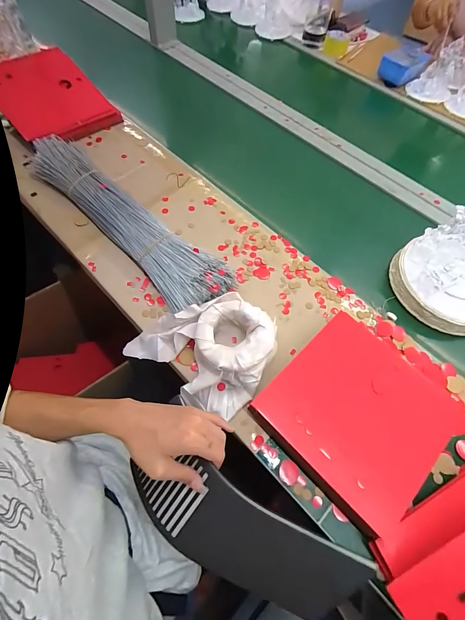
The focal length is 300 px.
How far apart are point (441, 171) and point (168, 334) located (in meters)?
1.062

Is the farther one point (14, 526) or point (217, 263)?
point (217, 263)

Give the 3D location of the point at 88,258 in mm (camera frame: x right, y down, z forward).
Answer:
(-280, -99, 586)

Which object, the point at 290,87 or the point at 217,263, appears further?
the point at 290,87

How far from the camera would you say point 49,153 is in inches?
26.46

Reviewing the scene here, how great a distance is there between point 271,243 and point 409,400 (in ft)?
1.232

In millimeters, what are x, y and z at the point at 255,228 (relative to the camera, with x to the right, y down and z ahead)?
(49, -176, 648)

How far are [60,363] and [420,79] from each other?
1470 millimetres

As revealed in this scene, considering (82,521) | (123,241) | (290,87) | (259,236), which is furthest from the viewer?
(290,87)

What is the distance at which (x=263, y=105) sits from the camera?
87.8cm

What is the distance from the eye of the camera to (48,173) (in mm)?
657

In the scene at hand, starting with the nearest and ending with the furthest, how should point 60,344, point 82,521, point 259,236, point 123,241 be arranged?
1. point 82,521
2. point 123,241
3. point 259,236
4. point 60,344

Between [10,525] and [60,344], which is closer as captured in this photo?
[10,525]

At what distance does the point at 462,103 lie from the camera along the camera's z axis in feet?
2.907

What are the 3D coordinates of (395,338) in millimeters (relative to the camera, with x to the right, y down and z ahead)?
(291, 50, 539)

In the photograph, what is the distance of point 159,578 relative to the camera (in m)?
0.433

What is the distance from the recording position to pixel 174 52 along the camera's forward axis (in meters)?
1.004

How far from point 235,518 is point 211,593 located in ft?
2.811

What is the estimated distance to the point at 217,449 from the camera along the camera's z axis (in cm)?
34.4

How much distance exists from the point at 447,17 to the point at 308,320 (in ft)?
3.418

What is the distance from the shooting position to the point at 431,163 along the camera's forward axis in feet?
3.327

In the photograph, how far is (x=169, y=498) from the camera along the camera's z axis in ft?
1.270

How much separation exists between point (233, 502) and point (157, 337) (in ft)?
0.890
